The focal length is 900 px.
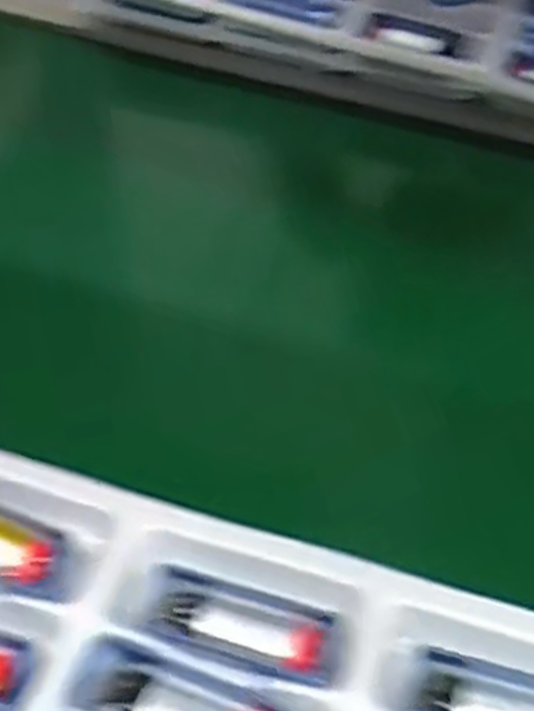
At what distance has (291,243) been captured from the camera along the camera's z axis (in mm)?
781

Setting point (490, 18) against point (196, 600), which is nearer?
point (196, 600)

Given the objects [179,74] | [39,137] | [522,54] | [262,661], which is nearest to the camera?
[262,661]

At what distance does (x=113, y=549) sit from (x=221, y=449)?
1.734 feet

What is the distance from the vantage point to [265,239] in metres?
0.79

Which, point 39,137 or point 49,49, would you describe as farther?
point 39,137

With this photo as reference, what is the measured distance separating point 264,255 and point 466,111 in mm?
223

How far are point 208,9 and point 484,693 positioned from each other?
52.7 cm

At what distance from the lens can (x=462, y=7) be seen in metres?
0.69

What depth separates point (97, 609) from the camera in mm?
373

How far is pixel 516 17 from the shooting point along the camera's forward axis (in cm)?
68.0

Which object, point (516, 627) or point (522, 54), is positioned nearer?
point (516, 627)

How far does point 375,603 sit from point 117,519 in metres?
0.12

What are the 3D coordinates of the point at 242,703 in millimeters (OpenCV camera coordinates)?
(-9, 131, 353)

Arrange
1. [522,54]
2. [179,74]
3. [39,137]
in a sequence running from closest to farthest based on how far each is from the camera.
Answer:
1. [522,54]
2. [179,74]
3. [39,137]

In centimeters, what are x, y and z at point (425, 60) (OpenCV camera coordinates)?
(11.8, -22.0, 64.6)

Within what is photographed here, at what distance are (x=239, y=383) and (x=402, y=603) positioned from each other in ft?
1.65

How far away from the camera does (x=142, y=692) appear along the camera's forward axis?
0.36m

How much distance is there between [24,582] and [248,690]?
10.3cm

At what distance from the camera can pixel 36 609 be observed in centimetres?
37.6

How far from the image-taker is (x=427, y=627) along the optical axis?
1.250 feet

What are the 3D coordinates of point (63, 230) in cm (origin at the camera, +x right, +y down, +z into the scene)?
(-21.4, -13.2, 95.0)

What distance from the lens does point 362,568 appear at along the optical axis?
39.5 cm
